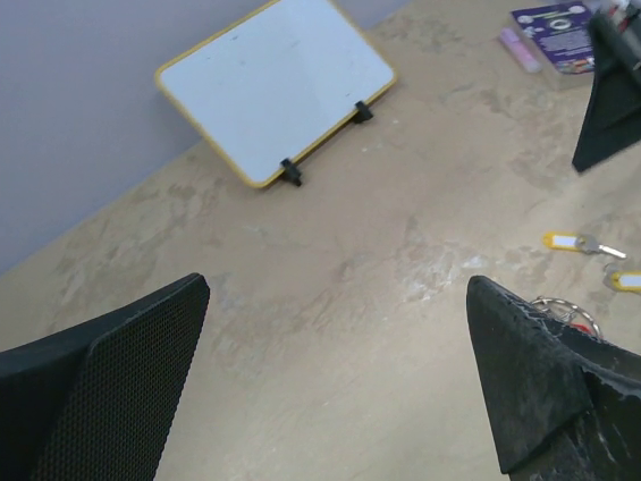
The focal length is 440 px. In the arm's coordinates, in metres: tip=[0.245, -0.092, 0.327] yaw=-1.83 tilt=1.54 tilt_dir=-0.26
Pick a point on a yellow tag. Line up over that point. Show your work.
Yellow tag: at (561, 242)
Spot straight below the gripper: (405, 471)
Gap right in the picture ≈ 0.195 m
Gap up in the picture ≈ 0.221 m
Picture right, in the arm's axes = (cos(yaw), sin(yaw)) = (cos(-1.83), sin(-1.83)) = (-0.256, -0.967)
Picture up, in the arm's axes = (-sin(yaw), cos(yaw)) = (0.967, -0.256)
Move = gap right × picture right + gap up × picture up = 0.195 × (-0.256, -0.967) + 0.221 × (0.967, -0.256) = (0.164, -0.245) m
Goal = tip + move = (0.245, -0.092) + (0.164, -0.245) = (0.409, -0.337) m
Distance to move = √(0.164² + (-0.245)²) = 0.295 m
Already lined up (within 0.02 m)? 0.295 ≥ 0.02, so no
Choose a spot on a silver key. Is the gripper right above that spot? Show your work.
Silver key: at (585, 243)
Spot straight below the gripper: (405, 471)
Gap right in the picture ≈ 0.220 m
Gap up in the picture ≈ 0.216 m
Picture right, in the arm's axes = (cos(yaw), sin(yaw)) = (cos(-1.83), sin(-1.83)) = (-0.256, -0.967)
Picture up, in the arm's axes = (-sin(yaw), cos(yaw)) = (0.967, -0.256)
Move = gap right × picture right + gap up × picture up = 0.220 × (-0.256, -0.967) + 0.216 × (0.967, -0.256) = (0.153, -0.268) m
Goal = tip + move = (0.245, -0.092) + (0.153, -0.268) = (0.398, -0.360) m
Distance to move = √(0.153² + (-0.268)²) = 0.309 m
Lined up (within 0.02 m)? 0.309 ≥ 0.02, so no
